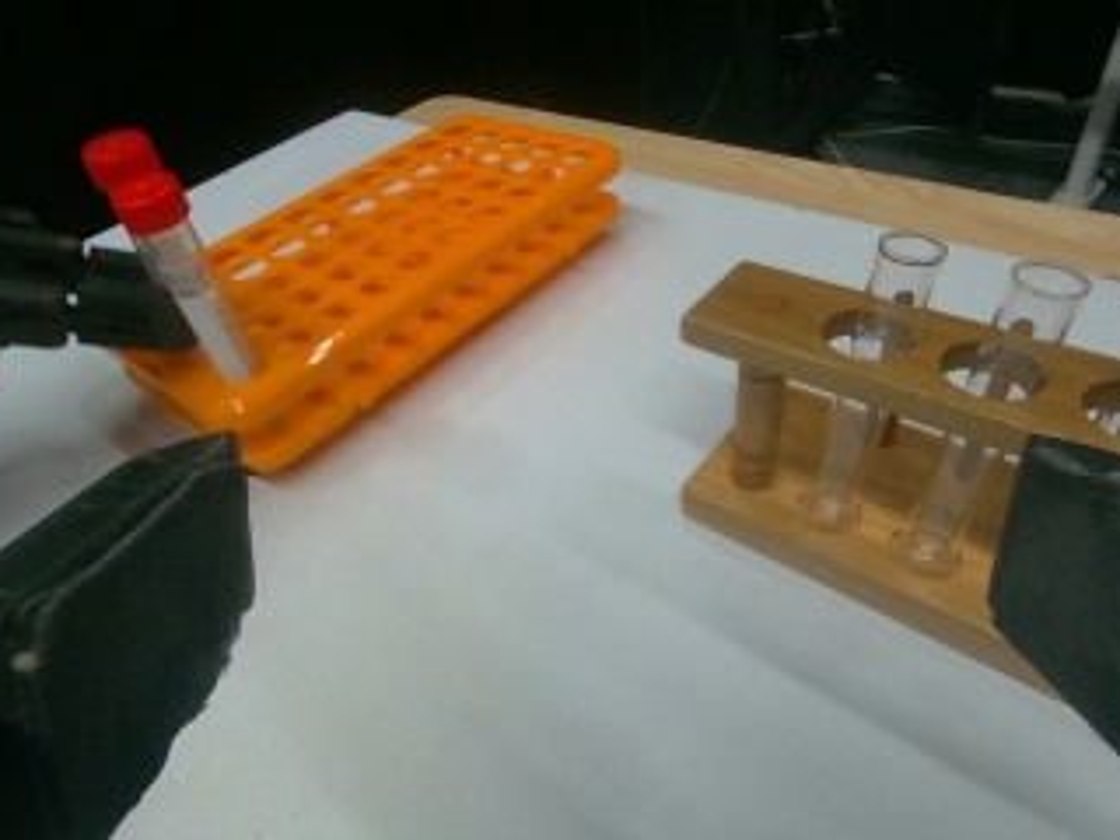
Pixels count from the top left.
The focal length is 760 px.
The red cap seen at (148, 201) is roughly 2.1cm across.
